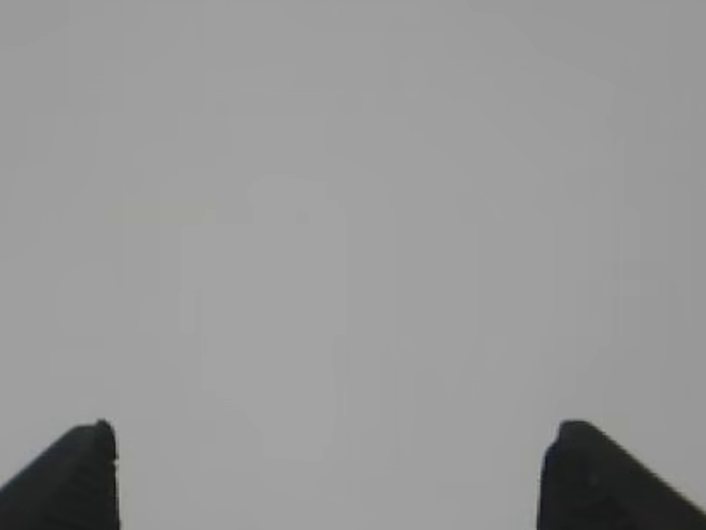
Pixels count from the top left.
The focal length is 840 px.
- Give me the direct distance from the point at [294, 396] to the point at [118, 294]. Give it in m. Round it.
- 0.12 m
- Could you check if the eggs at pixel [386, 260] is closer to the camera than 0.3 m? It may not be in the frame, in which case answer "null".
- null
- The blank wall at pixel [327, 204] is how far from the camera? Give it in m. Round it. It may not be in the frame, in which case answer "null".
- 0.43 m
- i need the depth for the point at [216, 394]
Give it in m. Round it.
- 0.48 m
